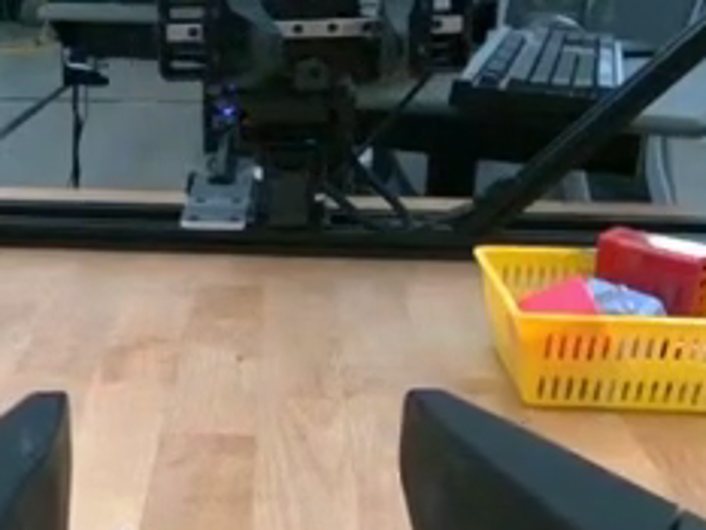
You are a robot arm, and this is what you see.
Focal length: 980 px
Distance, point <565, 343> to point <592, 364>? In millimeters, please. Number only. 19
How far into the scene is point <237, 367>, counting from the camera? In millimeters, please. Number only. 568
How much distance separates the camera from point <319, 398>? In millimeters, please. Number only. 539
